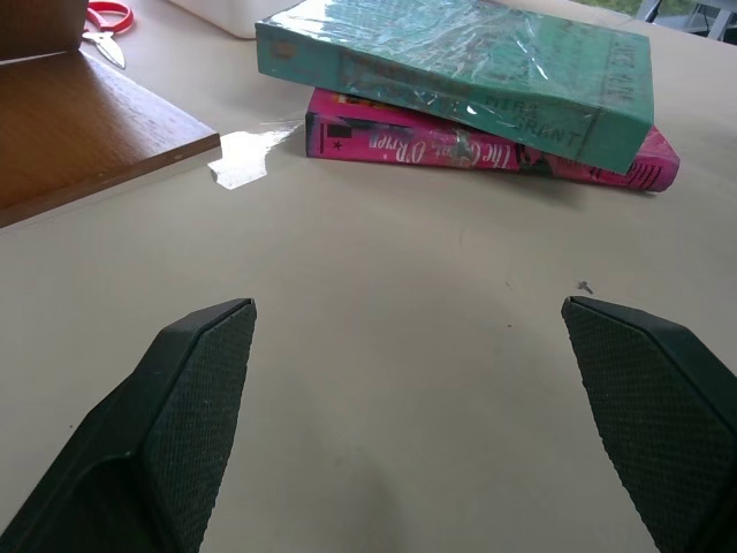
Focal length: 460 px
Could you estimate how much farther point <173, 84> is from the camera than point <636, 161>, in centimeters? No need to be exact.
4

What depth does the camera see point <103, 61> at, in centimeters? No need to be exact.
31

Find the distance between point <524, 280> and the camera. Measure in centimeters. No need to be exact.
20

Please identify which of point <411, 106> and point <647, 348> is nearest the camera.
point <647, 348>

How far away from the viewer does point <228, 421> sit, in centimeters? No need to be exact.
8

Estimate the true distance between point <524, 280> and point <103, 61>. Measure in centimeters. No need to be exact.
32

